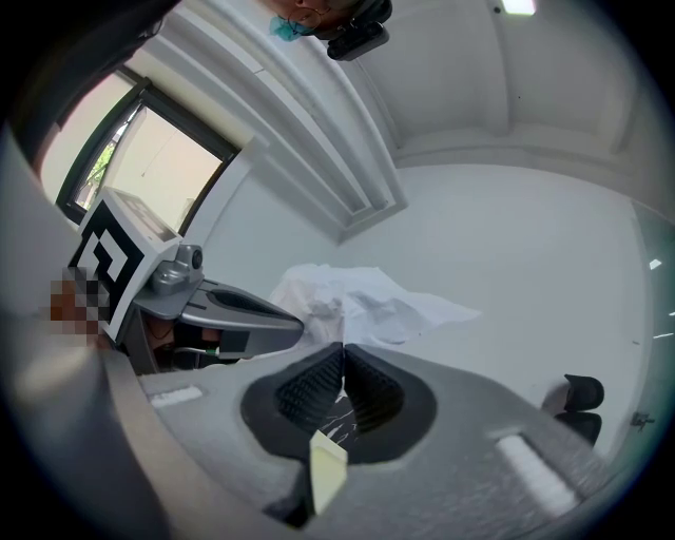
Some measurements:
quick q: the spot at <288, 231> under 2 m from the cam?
yes
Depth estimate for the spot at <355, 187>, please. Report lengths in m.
approximately 1.317 m
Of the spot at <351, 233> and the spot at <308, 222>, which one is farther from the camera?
the spot at <351, 233>
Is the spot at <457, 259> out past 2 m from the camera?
no
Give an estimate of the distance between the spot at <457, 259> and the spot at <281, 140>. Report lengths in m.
approximately 1.371 m
